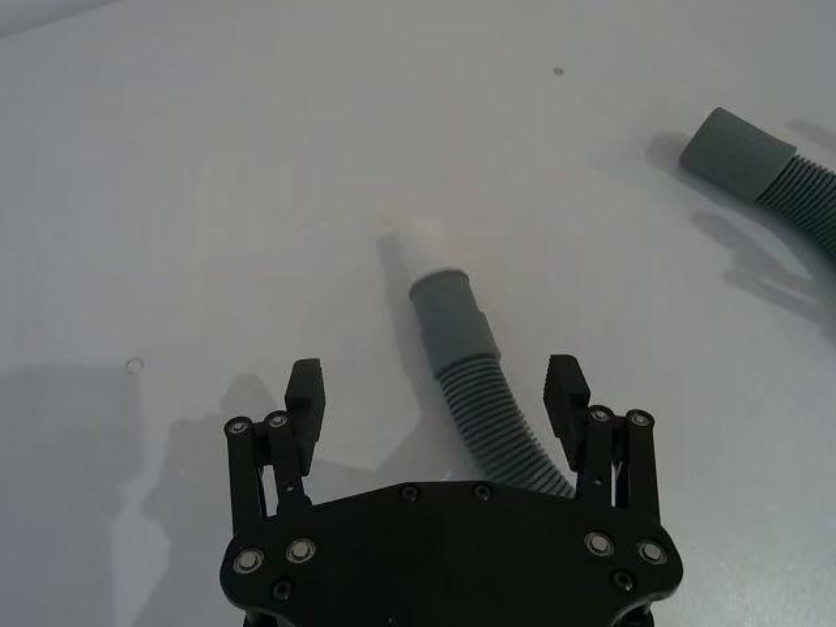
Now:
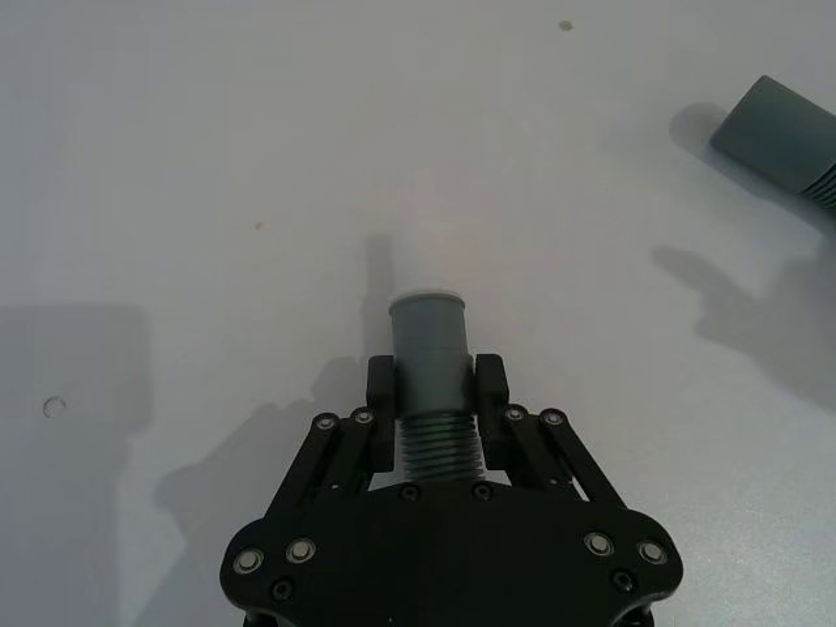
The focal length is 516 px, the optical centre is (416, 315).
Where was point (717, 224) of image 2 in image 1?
[687, 227]
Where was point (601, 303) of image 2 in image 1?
[587, 291]
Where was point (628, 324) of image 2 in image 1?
[611, 308]
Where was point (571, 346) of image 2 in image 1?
[562, 326]
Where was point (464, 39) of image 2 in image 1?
[470, 82]
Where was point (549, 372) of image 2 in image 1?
[543, 348]
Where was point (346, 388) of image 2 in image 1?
[372, 362]
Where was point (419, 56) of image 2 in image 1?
[433, 96]
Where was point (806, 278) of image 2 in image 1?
[765, 272]
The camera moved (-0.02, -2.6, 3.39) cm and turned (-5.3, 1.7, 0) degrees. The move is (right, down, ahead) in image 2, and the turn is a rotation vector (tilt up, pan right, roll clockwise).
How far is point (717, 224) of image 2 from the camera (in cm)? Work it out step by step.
In image 1: (687, 227)
Lens distortion: small
Corrected for the turn = (687, 227) rotated by (5.3, -1.7, 0) degrees = (673, 179)
Disparity in y = 179 - 224 = -45 px
Pixels from centre = 179 - 315 = -136 px
Depth = (focal length × move down - pixels from centre × move ahead) / disparity = (516 × (-2.6) - (-136) × 3.39) / (-45) = (-1341.6 - (-461.04)) / (-45) = -880.56 / (-45) = 19.6 cm
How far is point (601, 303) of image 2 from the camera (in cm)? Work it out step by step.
In image 1: (587, 291)
Lens distortion: small
Corrected for the turn = (587, 291) rotated by (5.3, -1.7, 0) degrees = (572, 243)
Disparity in y = 243 - 303 = -60 px
Pixels from centre = 243 - 315 = -72 px
Depth = (focal length × move down - pixels from centre × move ahead) / disparity = (516 × (-2.6) - (-72) × 3.39) / (-60) = (-1341.6 - (-244.08)) / (-60) = -1097.52 / (-60) = 18.3 cm
